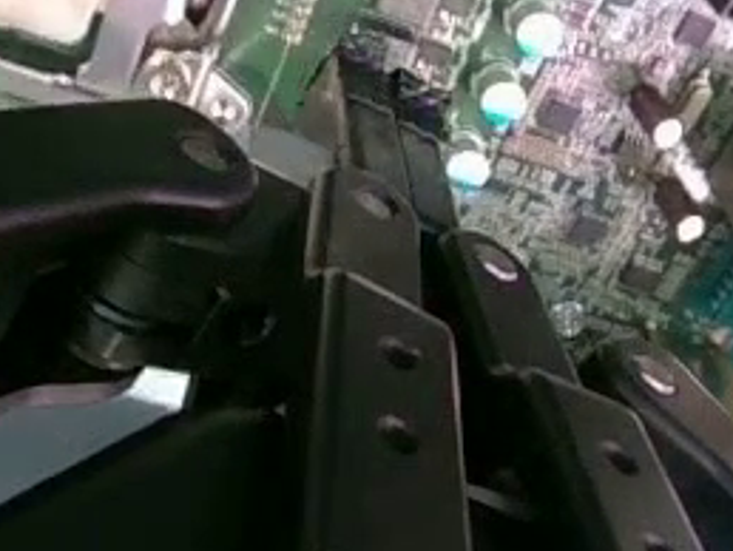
Check whether the distance from the camera to the point at (x=123, y=541) exceeds 58 mm. Yes or no?
=> Yes
Could you tell me how far apart the point at (x=458, y=282) and the point at (x=228, y=208) really are?
=> 26 mm
How far is the point at (x=458, y=282) from where the picture was taken?
=> 118 mm
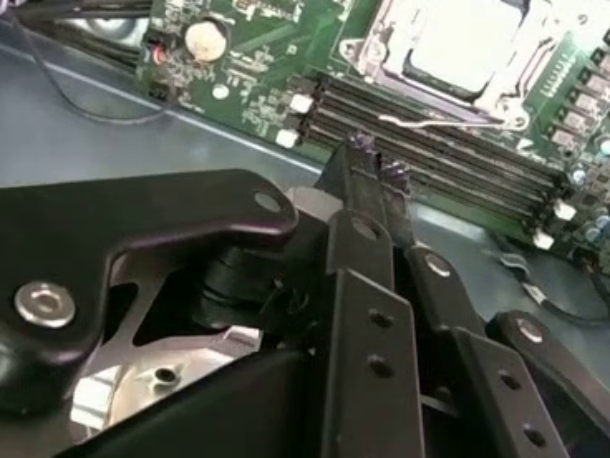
Check whether the distance from the camera to the point at (x=607, y=78) exceeds 200 mm. Yes or no?
=> Yes
Could you tell me how far apart the point at (x=607, y=78) and the point at (x=602, y=90) really are?
=> 6 mm
How far is the point at (x=232, y=216) from where the picture was taken?
=> 104 mm
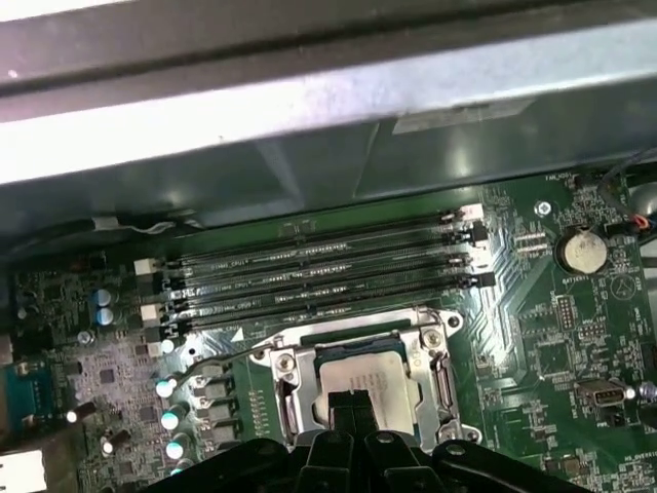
Check whether the distance from the camera to the point at (x=626, y=138) exceeds 96 mm. Yes or no?
=> Yes
Could you tell me how far apart the point at (x=564, y=264) and the point at (x=136, y=356) really are?
=> 209 mm
How far is the point at (x=604, y=130) from where the picture was taken?
=> 131 mm
